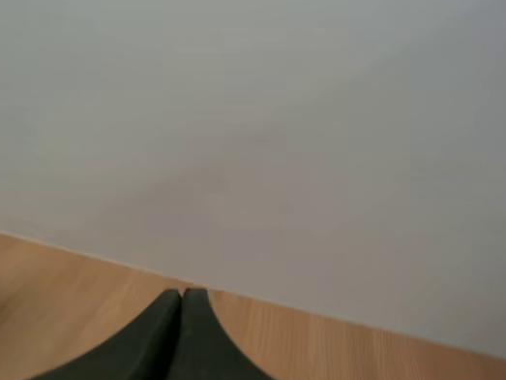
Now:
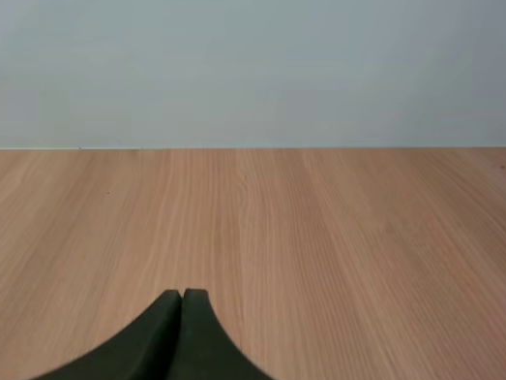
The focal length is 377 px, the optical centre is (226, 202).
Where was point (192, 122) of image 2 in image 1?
[278, 274]
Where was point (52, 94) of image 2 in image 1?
[166, 224]
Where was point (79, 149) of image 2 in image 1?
[175, 269]
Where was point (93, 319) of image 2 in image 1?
out of view
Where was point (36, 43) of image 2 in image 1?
[165, 186]
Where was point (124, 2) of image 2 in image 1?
[246, 175]
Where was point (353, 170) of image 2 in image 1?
[424, 365]
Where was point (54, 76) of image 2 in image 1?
[172, 212]
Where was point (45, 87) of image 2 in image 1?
[162, 218]
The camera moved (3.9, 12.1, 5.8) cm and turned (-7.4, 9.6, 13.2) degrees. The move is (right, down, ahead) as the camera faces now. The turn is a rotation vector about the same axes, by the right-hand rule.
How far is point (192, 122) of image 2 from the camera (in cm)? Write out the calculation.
Same point in image 1: (278, 274)
Lens distortion: small
Corrected for the turn = (278, 274) rotated by (7.4, -9.6, -13.2) degrees = (224, 218)
Disparity in y = 218 - 122 = 96 px
Pixels from centre = 218 - 202 = 16 px
Depth = (focal length · move down - pixels from centre · move ahead) / disparity = (377 · 12.1 - 16 · 5.8) / 96 = (4561.7 - 92.8) / 96 = 4468.9 / 96 = 46.6 cm
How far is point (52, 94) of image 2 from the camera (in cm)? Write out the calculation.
Same point in image 1: (166, 224)
Lens distortion: small
Corrected for the turn = (166, 224) rotated by (7.4, -9.6, -13.2) degrees = (101, 197)
Disparity in y = 197 - 94 = 103 px
Pixels from centre = 197 - 202 = -5 px
Depth = (focal length · move down - pixels from centre · move ahead) / disparity = (377 · 12.1 - (-5) · 5.8) / 103 = (4561.7 - (-29)) / 103 = 4590.7 / 103 = 44.6 cm
